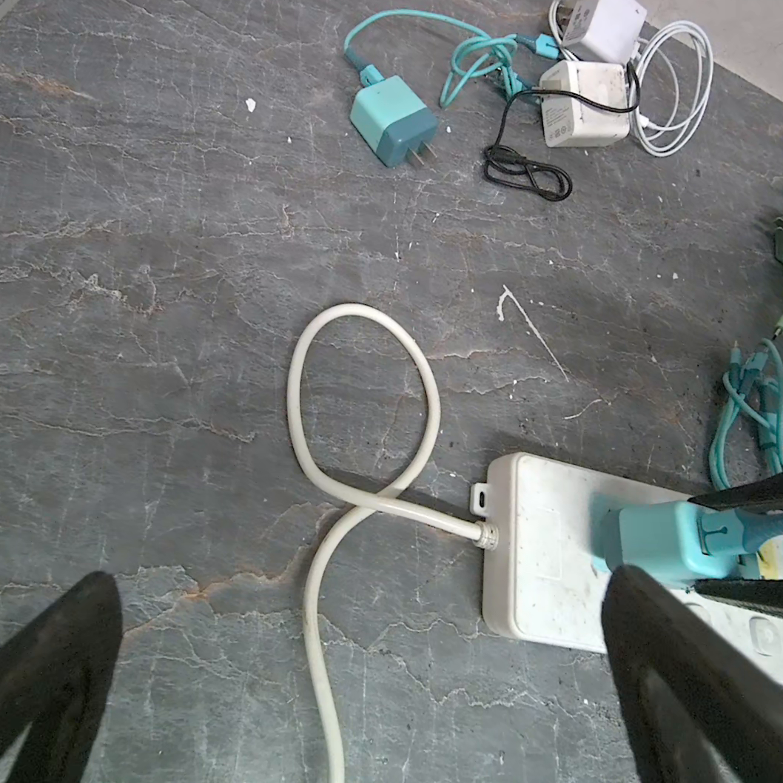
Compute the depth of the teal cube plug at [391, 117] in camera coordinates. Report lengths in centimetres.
Approximately 32.0 centimetres.

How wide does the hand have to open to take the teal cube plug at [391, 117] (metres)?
Just about 0.052 metres.

